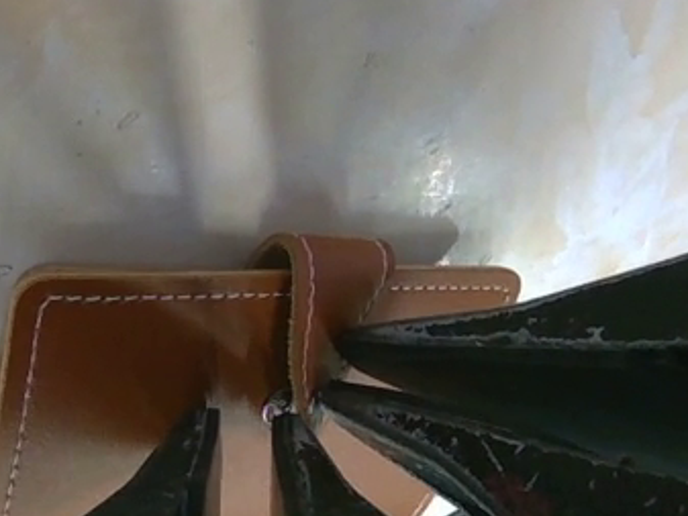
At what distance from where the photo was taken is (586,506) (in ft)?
0.31

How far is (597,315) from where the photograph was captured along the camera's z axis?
0.370ft

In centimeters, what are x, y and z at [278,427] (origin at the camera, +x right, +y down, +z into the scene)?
(-1.0, 2.7, 13.7)

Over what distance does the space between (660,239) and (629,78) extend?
2.24 inches

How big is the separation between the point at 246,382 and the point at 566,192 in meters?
0.08

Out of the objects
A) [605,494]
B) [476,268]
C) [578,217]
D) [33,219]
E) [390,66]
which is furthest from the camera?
[578,217]

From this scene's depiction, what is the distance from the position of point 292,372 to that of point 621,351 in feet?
0.19

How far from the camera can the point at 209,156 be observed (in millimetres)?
135

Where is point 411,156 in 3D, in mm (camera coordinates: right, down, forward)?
(11, -18, 160)

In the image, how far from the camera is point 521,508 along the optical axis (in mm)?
102

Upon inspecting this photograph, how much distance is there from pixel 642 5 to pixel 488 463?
102 millimetres

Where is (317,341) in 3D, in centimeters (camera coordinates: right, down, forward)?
(-0.5, 1.4, 14.7)

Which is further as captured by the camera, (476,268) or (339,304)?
(476,268)

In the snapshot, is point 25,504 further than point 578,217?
No

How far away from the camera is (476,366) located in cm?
12.9

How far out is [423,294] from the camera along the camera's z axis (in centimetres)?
16.8

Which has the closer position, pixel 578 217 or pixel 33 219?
pixel 33 219

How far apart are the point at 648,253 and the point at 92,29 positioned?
0.16m

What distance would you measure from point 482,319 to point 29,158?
0.221ft

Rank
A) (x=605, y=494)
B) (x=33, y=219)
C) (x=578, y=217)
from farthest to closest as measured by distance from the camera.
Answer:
(x=578, y=217) > (x=33, y=219) > (x=605, y=494)

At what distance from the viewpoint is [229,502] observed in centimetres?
16.4

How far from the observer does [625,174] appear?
20.2cm

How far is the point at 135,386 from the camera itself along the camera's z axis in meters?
0.14
